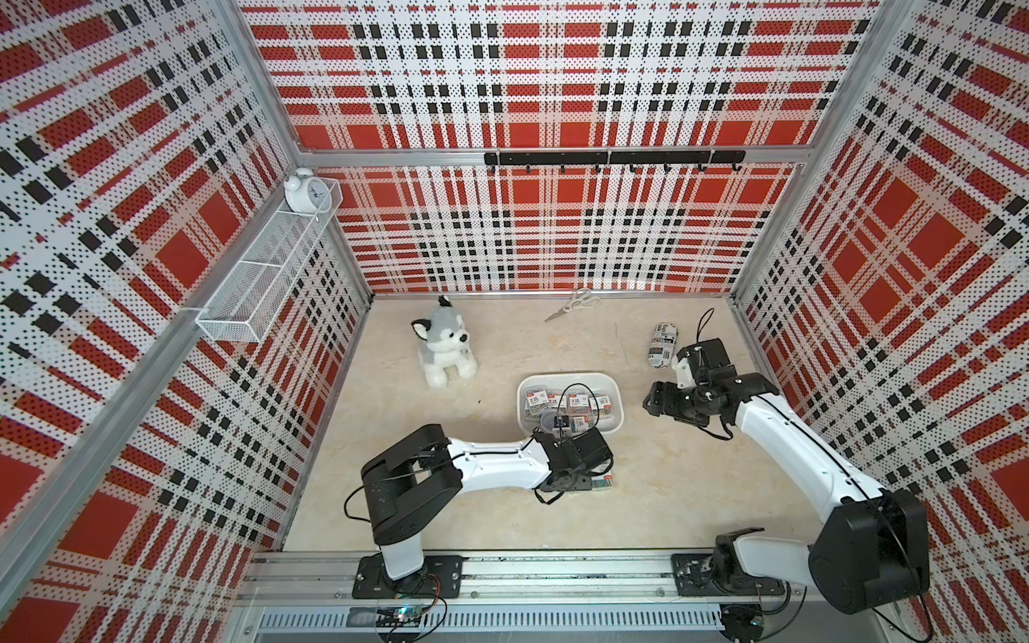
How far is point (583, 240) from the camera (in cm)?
115.6
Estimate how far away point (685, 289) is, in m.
1.26
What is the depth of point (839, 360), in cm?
87.2
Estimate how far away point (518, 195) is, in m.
1.03
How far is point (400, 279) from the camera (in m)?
1.25
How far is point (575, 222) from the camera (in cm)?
110.5
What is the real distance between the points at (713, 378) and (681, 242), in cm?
62.2
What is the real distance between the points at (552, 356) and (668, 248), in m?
0.48
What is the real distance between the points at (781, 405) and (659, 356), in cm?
50.8
